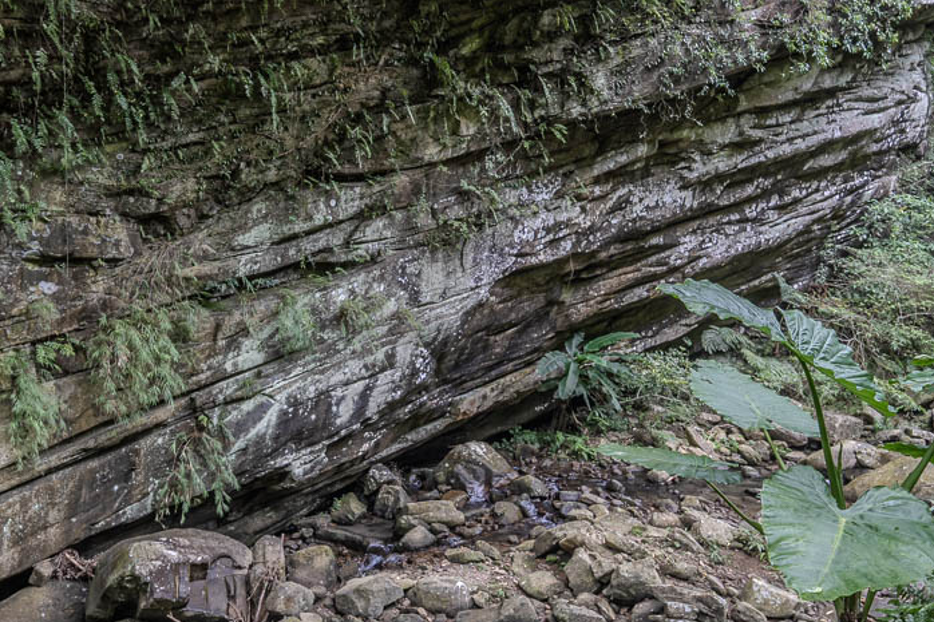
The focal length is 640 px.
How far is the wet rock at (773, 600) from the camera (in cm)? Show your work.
Endpoints: (744, 587), (795, 613)
True size ≈ 38.4 cm
Size in the image = √((795 - 744)² + (613 - 587)²) = 57 px
Distance = focal length × true size / size in the image = 640 × 38.4 / 57 = 431.2 cm
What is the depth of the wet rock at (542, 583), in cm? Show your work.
Endpoints: (518, 586), (565, 586)
True size ≈ 34.1 cm
Size in the image = 565 - 518 = 47 px
Distance = focal length × true size / size in the image = 640 × 34.1 / 47 = 464.3 cm
